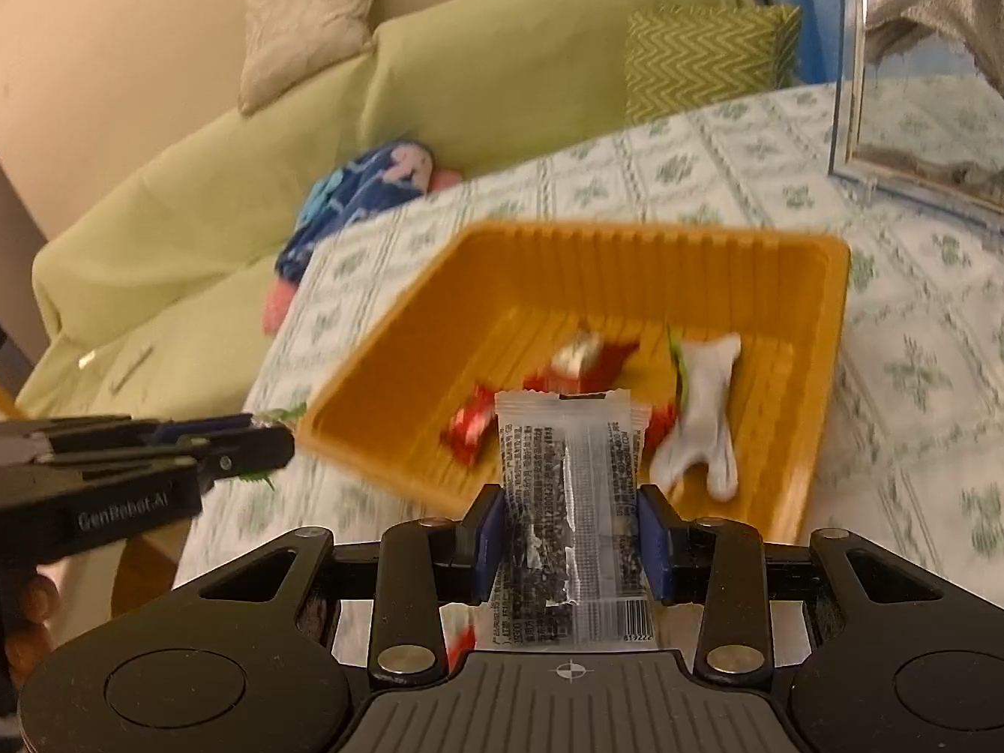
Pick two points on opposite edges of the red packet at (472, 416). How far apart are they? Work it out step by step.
Physical size ≈ 4.8 cm
Edges: (453, 455), (488, 386)
Size in the image = √((488 − 453)² + (455 − 386)²) = 77 px
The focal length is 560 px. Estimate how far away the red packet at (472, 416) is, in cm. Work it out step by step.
Distance from the camera = focal length × physical size ÷ size in the image = 560 × 4.8 ÷ 77 = 34.9 cm
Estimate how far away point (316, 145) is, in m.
1.304
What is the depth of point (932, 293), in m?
0.314
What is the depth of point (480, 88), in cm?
122.5
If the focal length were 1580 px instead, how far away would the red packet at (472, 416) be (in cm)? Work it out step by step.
Distance from the camera = focal length × physical size ÷ size in the image = 1580 × 4.8 ÷ 77 = 98.5 cm
